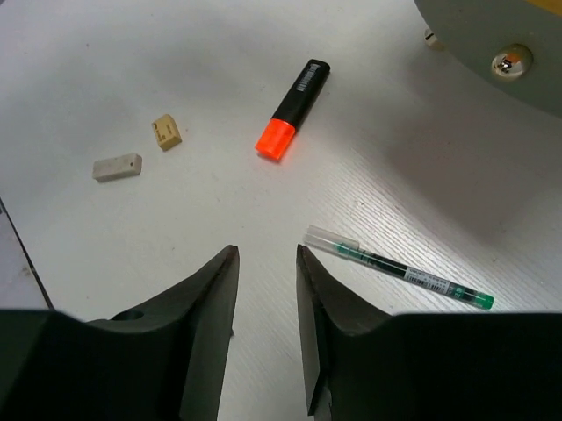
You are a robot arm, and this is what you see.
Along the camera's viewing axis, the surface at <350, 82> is 320 mm out.
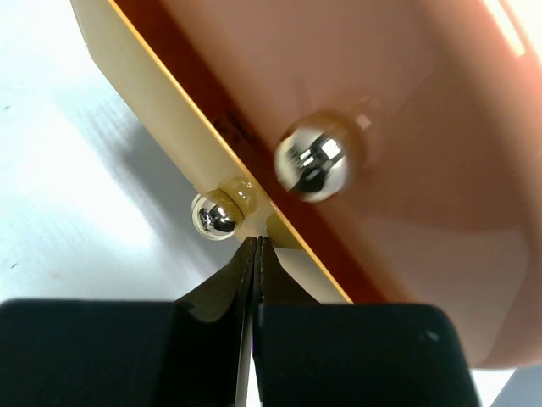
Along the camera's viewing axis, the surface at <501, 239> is 76 mm out.
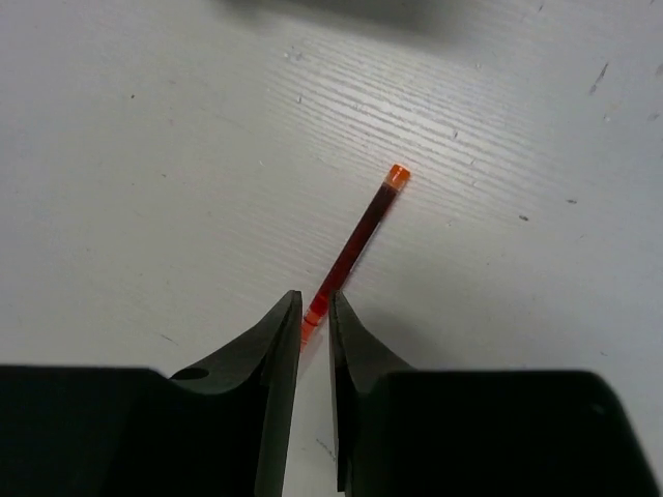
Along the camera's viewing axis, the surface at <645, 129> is 177 mm out.
